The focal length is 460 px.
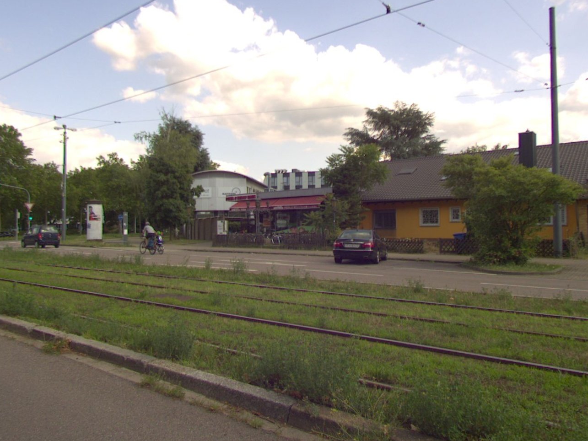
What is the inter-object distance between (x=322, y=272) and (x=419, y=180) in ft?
74.9

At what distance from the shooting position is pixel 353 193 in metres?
31.5

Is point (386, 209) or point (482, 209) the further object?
point (386, 209)

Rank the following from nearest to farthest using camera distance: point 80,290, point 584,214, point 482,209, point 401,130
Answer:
point 80,290 → point 482,209 → point 584,214 → point 401,130

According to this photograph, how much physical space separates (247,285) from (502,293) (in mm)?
5895

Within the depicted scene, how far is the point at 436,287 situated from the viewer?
454 inches

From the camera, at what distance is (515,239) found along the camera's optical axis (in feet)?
57.5

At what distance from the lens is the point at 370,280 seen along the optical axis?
13.0 m

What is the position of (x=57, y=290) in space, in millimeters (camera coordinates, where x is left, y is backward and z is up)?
(5546, -10697, -1591)

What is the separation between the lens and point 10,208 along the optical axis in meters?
74.6

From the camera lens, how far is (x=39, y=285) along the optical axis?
12.0 meters

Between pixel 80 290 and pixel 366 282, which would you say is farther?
pixel 366 282

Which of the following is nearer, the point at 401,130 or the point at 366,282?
the point at 366,282

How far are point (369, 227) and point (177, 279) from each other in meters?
24.4

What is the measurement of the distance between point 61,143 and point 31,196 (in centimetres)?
3773

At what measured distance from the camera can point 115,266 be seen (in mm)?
16202

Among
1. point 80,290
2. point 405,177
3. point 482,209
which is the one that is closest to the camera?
point 80,290

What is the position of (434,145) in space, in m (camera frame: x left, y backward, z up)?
(-18.58, -60.17, 9.62)

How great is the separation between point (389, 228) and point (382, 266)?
52.3 ft

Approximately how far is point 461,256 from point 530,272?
8285 mm

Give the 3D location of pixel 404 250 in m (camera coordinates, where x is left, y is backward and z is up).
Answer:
(-6.08, -25.22, -1.62)

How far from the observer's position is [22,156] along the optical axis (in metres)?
73.7

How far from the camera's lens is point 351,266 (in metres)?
18.5
